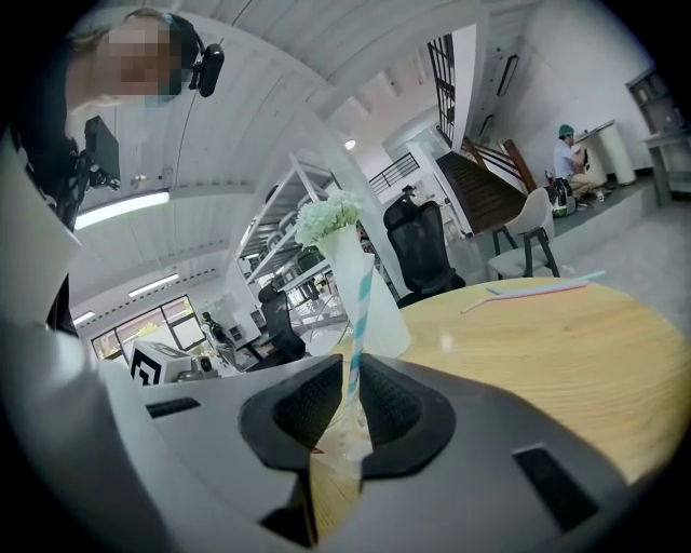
Hey, which is nearer the camera, the spot at pixel (395, 409) or the spot at pixel (309, 187)? Use a full sentence.

Between the spot at pixel (395, 409) and the spot at pixel (309, 187), the one closer to the camera is the spot at pixel (395, 409).

Which lies at the greater depth: the spot at pixel (442, 321) or the spot at pixel (487, 194)? Use a full sentence.

Ranking the spot at pixel (442, 321) and the spot at pixel (487, 194) by depth, the farther comes out as the spot at pixel (487, 194).

distance from camera to the spot at pixel (397, 317)? Use a full sentence.

The estimated depth of the spot at pixel (397, 317) from the camera is 26.7 cm.

Does the gap between the lens and the spot at pixel (390, 348) exceed 50 cm? (Y/N)

N

